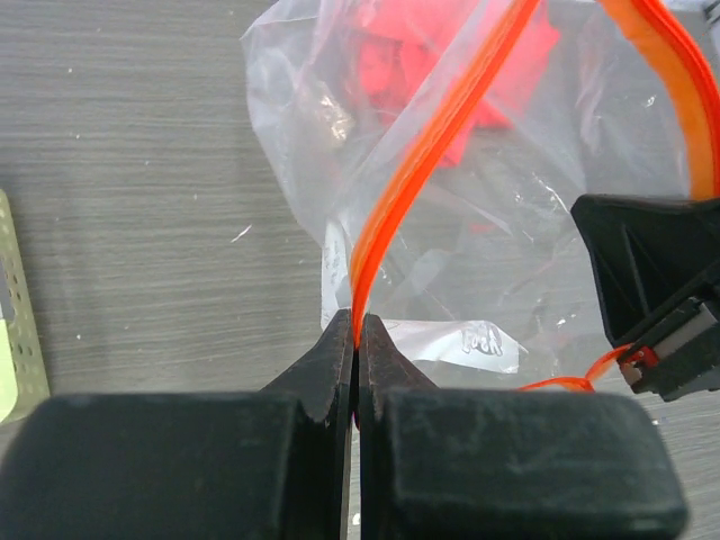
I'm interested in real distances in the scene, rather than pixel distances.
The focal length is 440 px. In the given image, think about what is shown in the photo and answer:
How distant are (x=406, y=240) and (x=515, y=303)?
4.56 inches

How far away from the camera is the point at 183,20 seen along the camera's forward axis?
1.510 feet

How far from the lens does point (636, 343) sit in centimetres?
16.3

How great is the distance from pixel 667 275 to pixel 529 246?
0.862ft

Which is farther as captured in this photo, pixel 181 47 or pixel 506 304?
pixel 181 47

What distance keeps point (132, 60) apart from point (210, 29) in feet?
0.29

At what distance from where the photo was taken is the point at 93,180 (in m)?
0.40

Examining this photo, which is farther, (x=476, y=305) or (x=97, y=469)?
(x=476, y=305)

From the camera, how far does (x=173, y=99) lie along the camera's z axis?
1.423ft

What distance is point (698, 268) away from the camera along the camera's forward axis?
15.1 centimetres

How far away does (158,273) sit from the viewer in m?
0.39

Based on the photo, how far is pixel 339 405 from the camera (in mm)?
77

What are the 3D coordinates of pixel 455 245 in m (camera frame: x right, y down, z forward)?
(0.088, -0.025, 0.412)

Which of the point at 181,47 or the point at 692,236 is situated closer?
the point at 692,236

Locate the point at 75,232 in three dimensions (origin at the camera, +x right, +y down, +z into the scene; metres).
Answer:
(-0.249, -0.035, 0.381)

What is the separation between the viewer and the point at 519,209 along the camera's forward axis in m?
0.43

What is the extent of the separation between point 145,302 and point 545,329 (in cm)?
35.7

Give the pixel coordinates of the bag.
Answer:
(449, 259)
